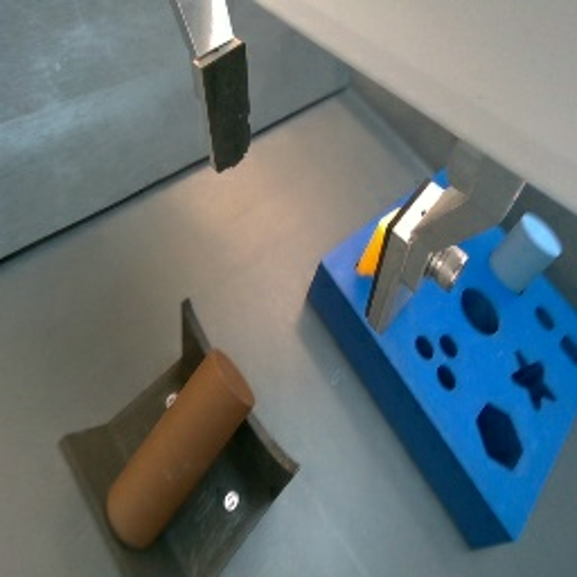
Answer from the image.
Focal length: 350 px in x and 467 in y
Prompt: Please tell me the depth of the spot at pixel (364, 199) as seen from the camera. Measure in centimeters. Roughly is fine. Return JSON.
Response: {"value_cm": 46}

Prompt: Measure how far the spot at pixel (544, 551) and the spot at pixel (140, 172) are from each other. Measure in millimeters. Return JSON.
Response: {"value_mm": 478}

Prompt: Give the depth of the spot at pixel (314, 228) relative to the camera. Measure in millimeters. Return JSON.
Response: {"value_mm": 421}

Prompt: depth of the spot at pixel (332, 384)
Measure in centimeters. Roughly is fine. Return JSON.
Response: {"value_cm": 34}

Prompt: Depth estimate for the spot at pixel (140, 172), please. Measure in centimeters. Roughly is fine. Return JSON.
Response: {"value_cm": 38}

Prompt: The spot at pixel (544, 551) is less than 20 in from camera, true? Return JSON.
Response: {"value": true}

